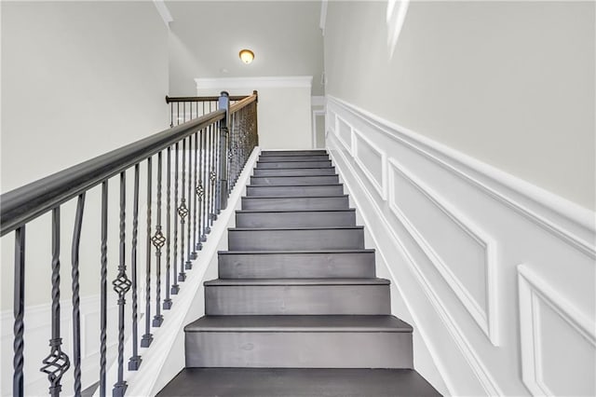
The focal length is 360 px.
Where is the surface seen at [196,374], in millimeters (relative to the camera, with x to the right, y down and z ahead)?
(-388, 674, 1375)

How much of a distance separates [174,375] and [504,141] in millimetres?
1337

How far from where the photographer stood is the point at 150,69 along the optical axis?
4.56 m

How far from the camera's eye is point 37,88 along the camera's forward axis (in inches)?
106

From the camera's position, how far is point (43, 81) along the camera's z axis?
2.74m

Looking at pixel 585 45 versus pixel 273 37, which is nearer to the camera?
pixel 585 45

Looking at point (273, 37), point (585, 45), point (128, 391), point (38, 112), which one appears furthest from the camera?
point (273, 37)

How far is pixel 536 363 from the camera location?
2.40 feet

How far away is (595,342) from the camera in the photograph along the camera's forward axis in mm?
592

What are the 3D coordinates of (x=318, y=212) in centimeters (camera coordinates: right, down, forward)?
(15, 9, 249)

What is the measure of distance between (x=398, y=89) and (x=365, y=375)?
3.83ft

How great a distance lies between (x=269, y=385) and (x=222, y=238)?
98 centimetres

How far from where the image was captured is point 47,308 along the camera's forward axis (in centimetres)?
288

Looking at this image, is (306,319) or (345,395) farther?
(306,319)

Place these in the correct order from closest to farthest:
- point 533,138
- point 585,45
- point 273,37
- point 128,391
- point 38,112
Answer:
point 585,45 → point 533,138 → point 128,391 → point 38,112 → point 273,37

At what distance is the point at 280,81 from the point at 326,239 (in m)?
5.39

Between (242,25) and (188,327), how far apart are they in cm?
516

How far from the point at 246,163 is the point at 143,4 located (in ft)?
8.60

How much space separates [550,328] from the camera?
2.28 ft

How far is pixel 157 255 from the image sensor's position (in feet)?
4.70

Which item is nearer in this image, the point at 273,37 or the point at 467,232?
the point at 467,232

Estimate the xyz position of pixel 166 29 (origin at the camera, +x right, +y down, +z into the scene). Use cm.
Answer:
(-194, -248, 527)

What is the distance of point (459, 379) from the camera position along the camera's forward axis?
105 cm
